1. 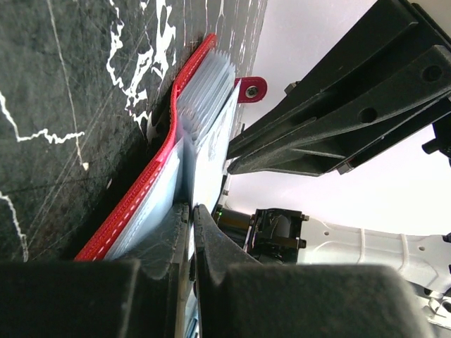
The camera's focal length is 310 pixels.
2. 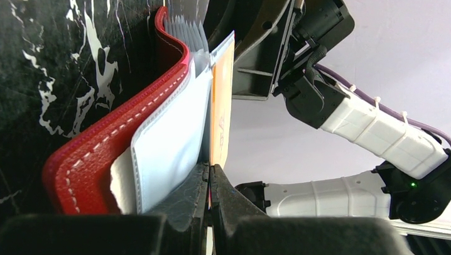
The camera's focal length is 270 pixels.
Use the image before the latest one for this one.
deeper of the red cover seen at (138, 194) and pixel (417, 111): pixel (417, 111)
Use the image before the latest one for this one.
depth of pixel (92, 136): 76 millimeters
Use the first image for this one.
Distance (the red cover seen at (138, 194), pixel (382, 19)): 166 millimeters
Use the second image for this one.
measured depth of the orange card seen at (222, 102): 143 millimeters
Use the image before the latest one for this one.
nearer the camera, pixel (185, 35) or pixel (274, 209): pixel (185, 35)
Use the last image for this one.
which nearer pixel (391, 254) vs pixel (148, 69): pixel (391, 254)
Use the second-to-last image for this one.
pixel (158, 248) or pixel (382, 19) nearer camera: pixel (158, 248)
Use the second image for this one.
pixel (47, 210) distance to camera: 76 millimeters
